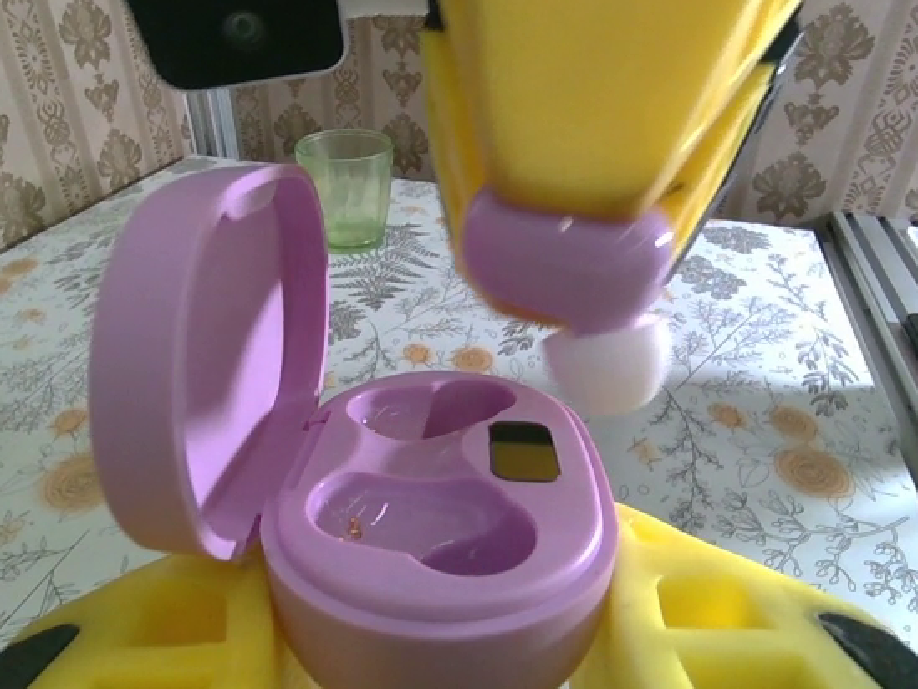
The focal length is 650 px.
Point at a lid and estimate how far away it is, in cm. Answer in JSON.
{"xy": [211, 320], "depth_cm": 7.7}
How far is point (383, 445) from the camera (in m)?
0.08
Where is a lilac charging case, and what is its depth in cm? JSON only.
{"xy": [437, 582], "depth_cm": 5.9}
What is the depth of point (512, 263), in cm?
6.4
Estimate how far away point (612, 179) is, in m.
0.06
